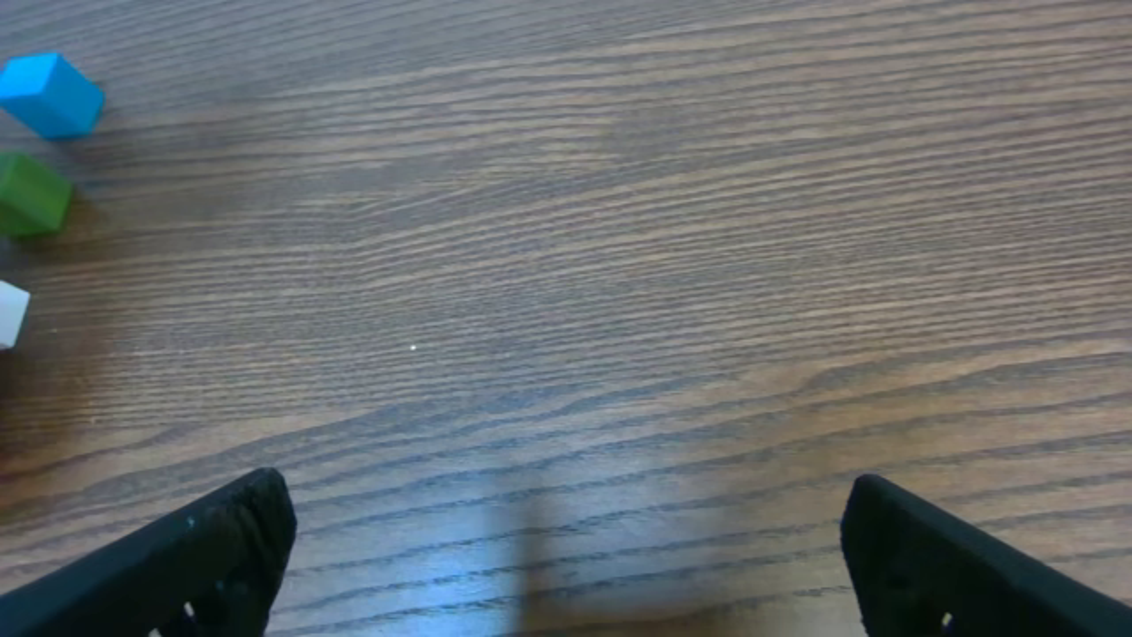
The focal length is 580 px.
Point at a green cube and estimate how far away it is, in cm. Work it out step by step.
Pixel: (29, 191)
Endpoints: (36, 160), (36, 234)
Size in the image = 234 - 160 = 74 px
Physical size ≈ 3.3 cm
Depth = focal length · physical size / size in the image = 580 · 3.3 / 74 = 25.9 cm
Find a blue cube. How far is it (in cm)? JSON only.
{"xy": [50, 92], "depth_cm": 27.4}
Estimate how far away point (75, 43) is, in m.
0.319
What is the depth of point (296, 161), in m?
0.260
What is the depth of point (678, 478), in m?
0.183
